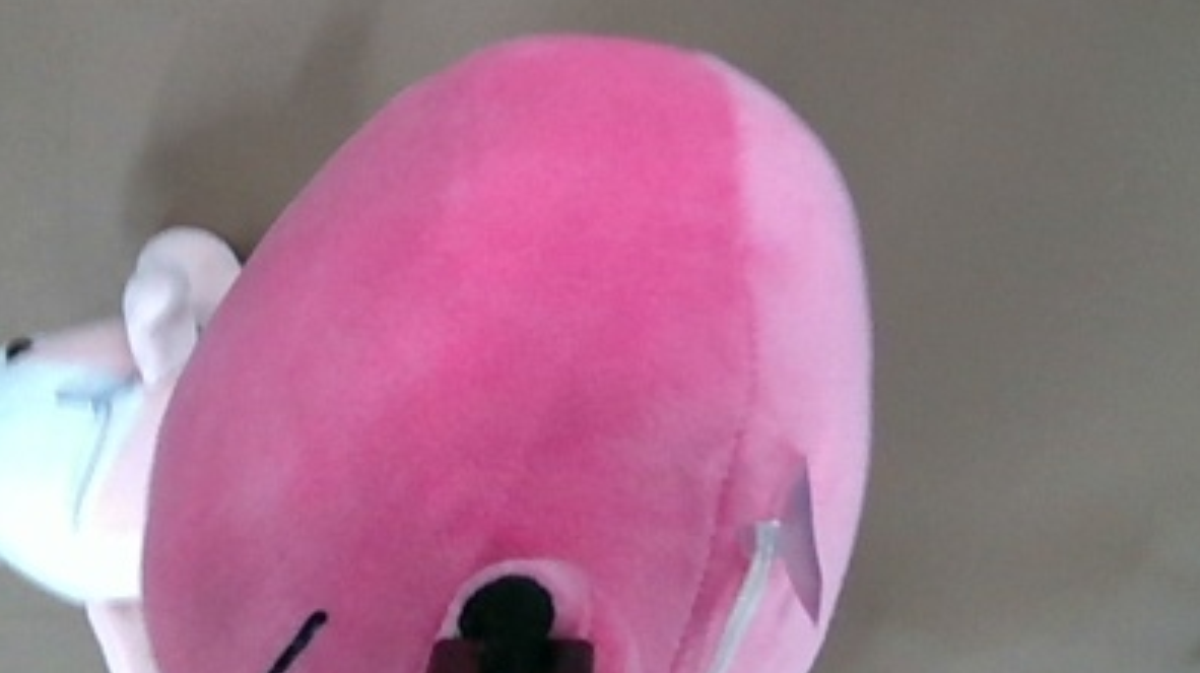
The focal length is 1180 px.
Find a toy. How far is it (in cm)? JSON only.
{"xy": [552, 336], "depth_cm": 19.1}
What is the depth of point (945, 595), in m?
0.647
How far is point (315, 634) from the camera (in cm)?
17.9
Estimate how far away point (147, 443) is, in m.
0.400
